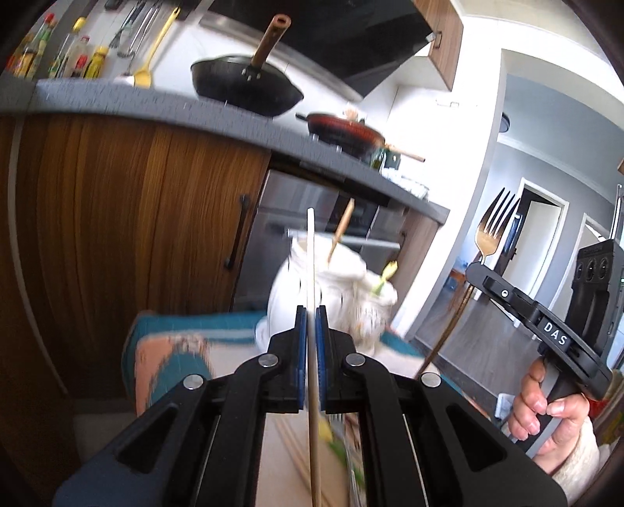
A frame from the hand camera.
Seen from the camera, which is farther off, the surface at (189, 130) or the surface at (339, 285)?
The surface at (189, 130)
Is the surface at (366, 370) at less than 7 in from the camera? Return a boolean.
True
Which is nearer in depth, the surface at (243, 325) or the surface at (263, 181)?
The surface at (243, 325)
If I'm looking through this camera, how far away is the surface at (247, 187)?
16.3 in
Depth of the surface at (504, 296) from the viewer?
5.4 in
